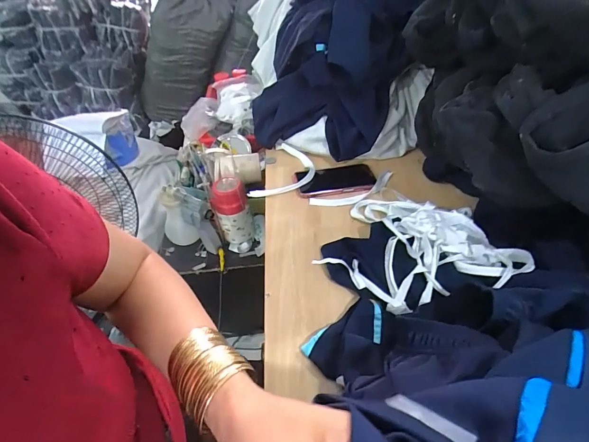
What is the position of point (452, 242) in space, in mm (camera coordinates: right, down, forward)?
(241, 32, 510)

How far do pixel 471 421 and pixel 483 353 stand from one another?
2.65 inches

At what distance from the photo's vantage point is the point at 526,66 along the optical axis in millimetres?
435

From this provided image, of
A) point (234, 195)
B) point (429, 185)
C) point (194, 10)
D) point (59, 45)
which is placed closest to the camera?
point (429, 185)

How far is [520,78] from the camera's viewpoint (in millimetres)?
437

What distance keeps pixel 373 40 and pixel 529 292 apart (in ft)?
1.89

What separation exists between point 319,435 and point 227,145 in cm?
105.0

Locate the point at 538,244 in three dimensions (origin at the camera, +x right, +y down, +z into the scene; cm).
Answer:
(37.9, 3.6, 52.0)

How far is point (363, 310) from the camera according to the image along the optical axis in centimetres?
47.6

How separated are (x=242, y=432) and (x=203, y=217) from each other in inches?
30.25

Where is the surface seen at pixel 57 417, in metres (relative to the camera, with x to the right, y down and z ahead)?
(-0.118, 0.097, 0.166)

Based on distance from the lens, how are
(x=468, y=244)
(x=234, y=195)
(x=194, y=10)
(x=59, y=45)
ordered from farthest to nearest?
(x=59, y=45), (x=194, y=10), (x=234, y=195), (x=468, y=244)

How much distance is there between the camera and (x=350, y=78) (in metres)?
0.67

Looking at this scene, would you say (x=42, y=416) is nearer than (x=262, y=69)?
Yes

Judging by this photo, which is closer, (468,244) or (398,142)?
(468,244)

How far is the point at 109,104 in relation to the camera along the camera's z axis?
7.303ft

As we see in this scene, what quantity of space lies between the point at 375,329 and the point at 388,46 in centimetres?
56.5

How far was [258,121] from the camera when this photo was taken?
30.91 inches

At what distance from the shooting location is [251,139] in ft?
3.83

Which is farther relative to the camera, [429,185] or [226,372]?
[429,185]

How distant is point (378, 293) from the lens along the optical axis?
0.49 meters

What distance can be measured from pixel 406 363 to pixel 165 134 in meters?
1.84

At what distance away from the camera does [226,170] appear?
1.02 meters
